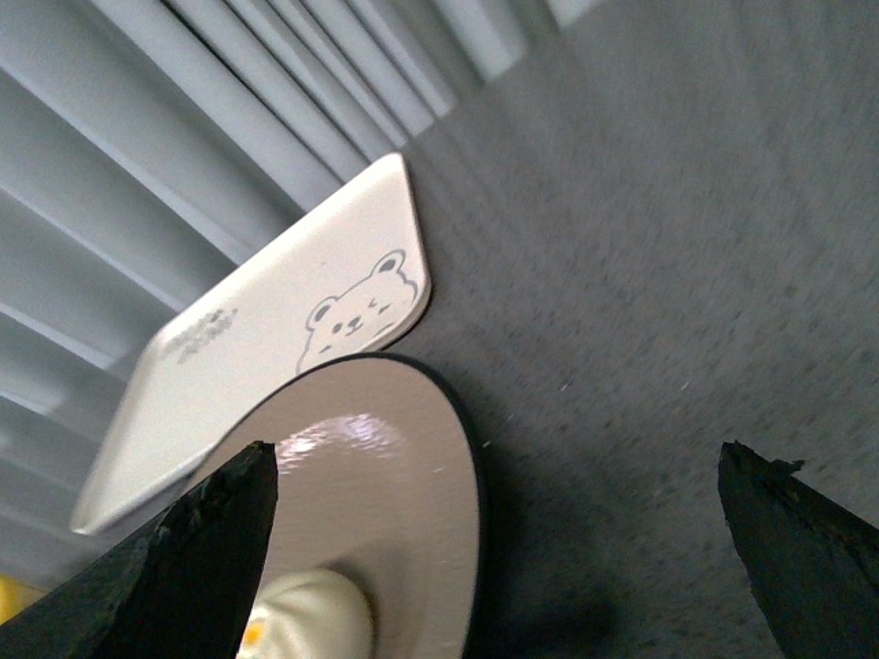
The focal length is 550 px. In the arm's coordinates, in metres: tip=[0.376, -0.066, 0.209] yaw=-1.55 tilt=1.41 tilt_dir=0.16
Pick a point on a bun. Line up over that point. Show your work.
Bun: pixel (317, 610)
Where the gripper would land: (711, 647)
Gap right in the picture ≈ -0.115 m
Gap up in the picture ≈ 0.018 m
Picture right, in the arm's axes = (cos(yaw), sin(yaw)) = (cos(-1.55), sin(-1.55)) = (0.021, -1.000)
Picture up, in the arm's axes = (-sin(yaw), cos(yaw)) = (1.000, 0.021)
Move = gap right × picture right + gap up × picture up = -0.115 × (0.021, -1.000) + 0.018 × (1.000, 0.021) = (0.016, 0.115) m
Target = tip + move = (0.376, -0.066) + (0.016, 0.115) = (0.392, 0.049) m
Distance to move = √(0.016² + 0.115²) = 0.116 m
Lined up already (within 0.02 m)? 0.116 ≥ 0.02, so no
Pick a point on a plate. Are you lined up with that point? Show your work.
Plate: pixel (400, 468)
Where the gripper would land: (711, 647)
Gap right in the picture ≈ -0.097 m
Gap up in the picture ≈ 0.082 m
Picture right, in the arm's axes = (cos(yaw), sin(yaw)) = (cos(-1.55), sin(-1.55)) = (0.021, -1.000)
Picture up, in the arm's axes = (-sin(yaw), cos(yaw)) = (1.000, 0.021)
Move = gap right × picture right + gap up × picture up = -0.097 × (0.021, -1.000) + 0.082 × (1.000, 0.021) = (0.080, 0.099) m
Target = tip + move = (0.376, -0.066) + (0.080, 0.099) = (0.456, 0.033) m
Distance to move = √(0.080² + 0.099²) = 0.127 m
Lined up (within 0.02 m)? 0.127 ≥ 0.02, so no
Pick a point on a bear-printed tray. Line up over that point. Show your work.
Bear-printed tray: pixel (263, 372)
Where the gripper would land: (711, 647)
Gap right in the picture ≈ -0.270 m
Gap up in the picture ≈ 0.251 m
Picture right, in the arm's axes = (cos(yaw), sin(yaw)) = (cos(-1.55), sin(-1.55)) = (0.021, -1.000)
Picture up, in the arm's axes = (-sin(yaw), cos(yaw)) = (1.000, 0.021)
Move = gap right × picture right + gap up × picture up = -0.270 × (0.021, -1.000) + 0.251 × (1.000, 0.021) = (0.245, 0.275) m
Target = tip + move = (0.376, -0.066) + (0.245, 0.275) = (0.621, 0.209) m
Distance to move = √(0.245² + 0.275²) = 0.368 m
Lined up already (within 0.02 m)? 0.368 ≥ 0.02, so no
